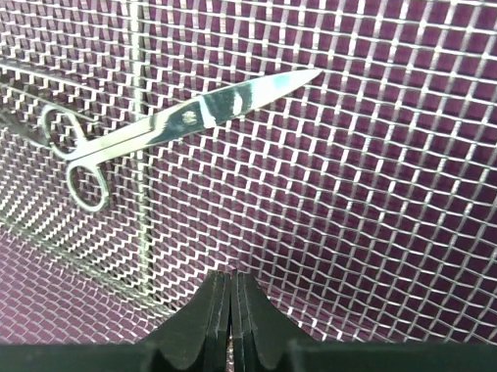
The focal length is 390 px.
- Check whether the end effector's approach axis comes within 1 inch of the long scissors at (209, 110).
(1) Yes
(2) No
- 2
- Is the long scissors at (209, 110) beyond where the jaws end up after a 3 inches advance along their pointing direction?
(1) No
(2) Yes
- 1
